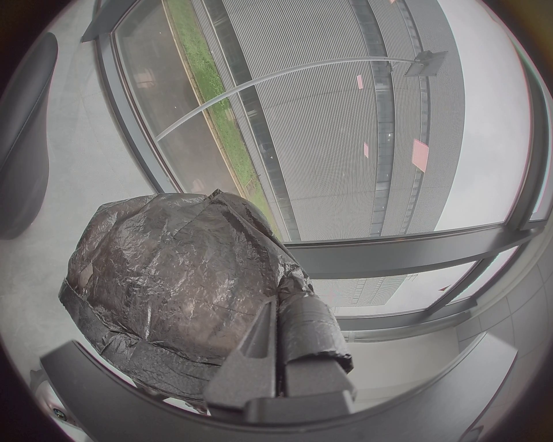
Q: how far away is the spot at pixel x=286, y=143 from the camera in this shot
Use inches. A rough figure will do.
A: approximately 17in
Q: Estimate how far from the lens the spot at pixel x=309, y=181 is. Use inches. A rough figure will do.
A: approximately 20in
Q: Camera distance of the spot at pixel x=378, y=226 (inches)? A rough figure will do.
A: approximately 26in
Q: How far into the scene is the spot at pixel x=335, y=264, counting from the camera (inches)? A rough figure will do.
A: approximately 23in
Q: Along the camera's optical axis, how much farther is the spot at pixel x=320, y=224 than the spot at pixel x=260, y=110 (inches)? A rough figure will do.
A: approximately 10in
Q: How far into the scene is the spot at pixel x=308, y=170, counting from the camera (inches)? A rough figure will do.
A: approximately 19in
